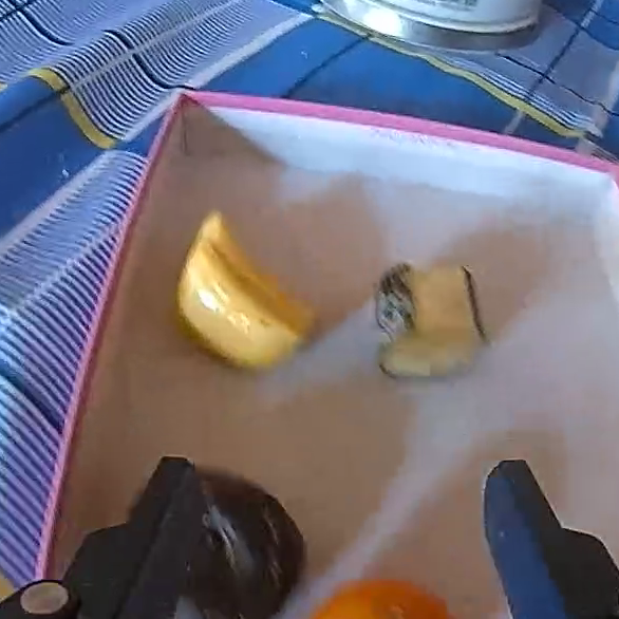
**If the photo is cropped starting at the upper edge, would the yellow fruit wedge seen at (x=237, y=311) be removed before the dark round fruit seen at (x=248, y=563)?**
yes

**If a horizontal line swept up the image from its bottom edge, which would it touch first, the yellow fruit wedge or the dark round fruit seen at (x=248, y=563)?**
the dark round fruit

